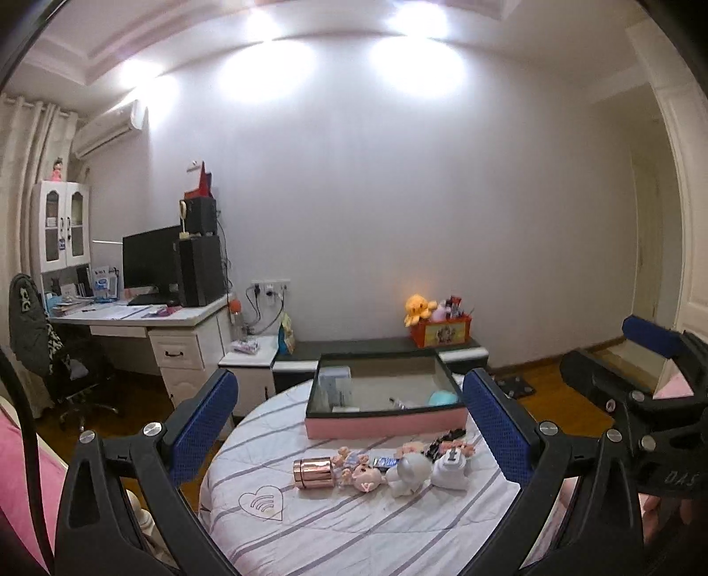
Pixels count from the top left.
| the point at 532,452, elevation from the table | 26.3 centimeters |
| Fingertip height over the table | 26.0 centimeters |
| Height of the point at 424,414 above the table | 3.9 centimeters |
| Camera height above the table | 32.2 centimeters |
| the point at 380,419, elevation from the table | 3.5 centimeters |
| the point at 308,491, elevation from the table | 0.0 centimeters |
